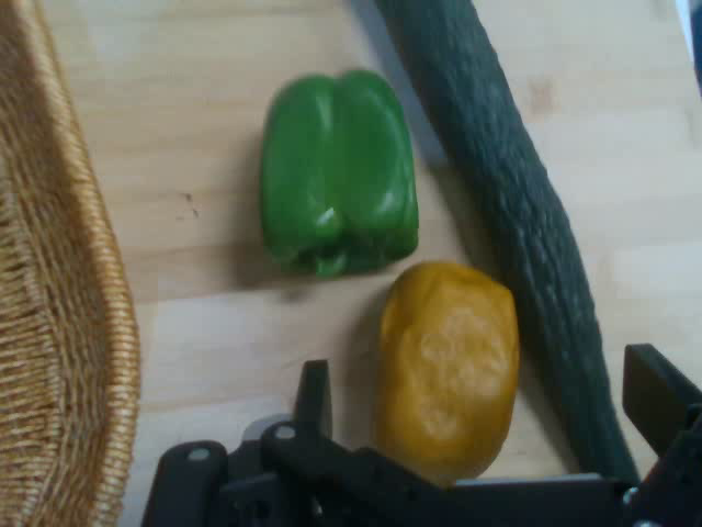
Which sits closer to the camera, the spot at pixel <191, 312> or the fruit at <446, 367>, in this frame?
The fruit at <446, 367>.
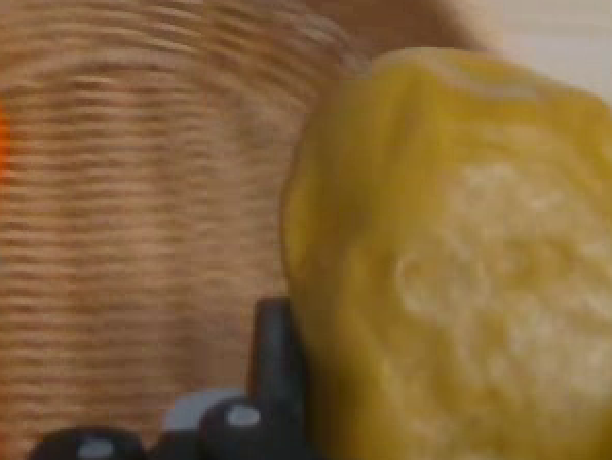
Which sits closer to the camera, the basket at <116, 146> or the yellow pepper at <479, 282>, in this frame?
The yellow pepper.
